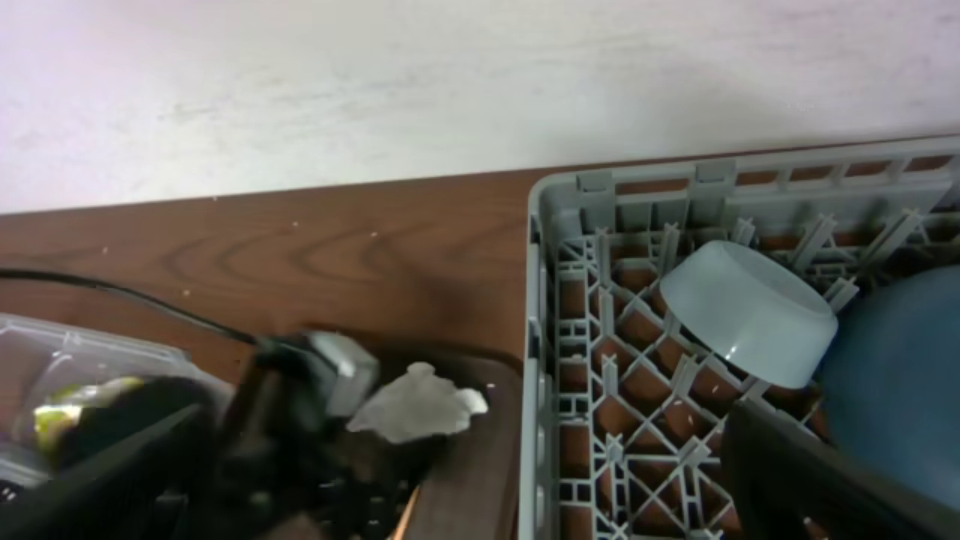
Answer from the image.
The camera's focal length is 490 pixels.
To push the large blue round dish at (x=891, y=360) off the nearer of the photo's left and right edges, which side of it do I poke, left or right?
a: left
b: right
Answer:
a
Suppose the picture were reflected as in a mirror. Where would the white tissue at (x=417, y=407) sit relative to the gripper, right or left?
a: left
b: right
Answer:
b
